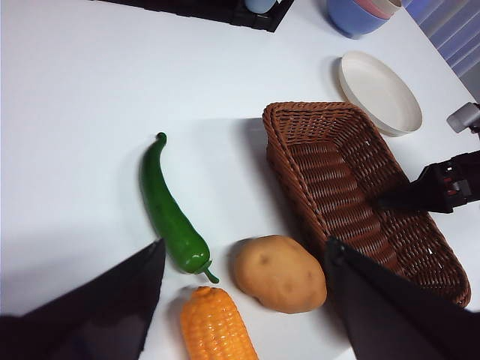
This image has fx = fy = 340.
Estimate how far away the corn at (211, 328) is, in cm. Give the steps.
Real span: about 4.7 cm
Edges: (185, 340), (241, 317)
Apparent span = sqrt((241 - 185)^2 + (340 - 317)^2) = 61 px
Distance = focal length * real span / apparent span = 340 * 4.7 / 61 = 26.2 cm
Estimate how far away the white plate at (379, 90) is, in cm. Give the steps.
Real span: about 19.2 cm
Edges: (341, 57), (416, 130)
Apparent span = sqrt((416 - 341)^2 + (130 - 57)^2) = 105 px
Distance = focal length * real span / apparent span = 340 * 19.2 / 105 = 62.2 cm
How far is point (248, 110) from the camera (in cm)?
48.5
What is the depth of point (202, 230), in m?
0.36
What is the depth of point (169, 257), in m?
0.33
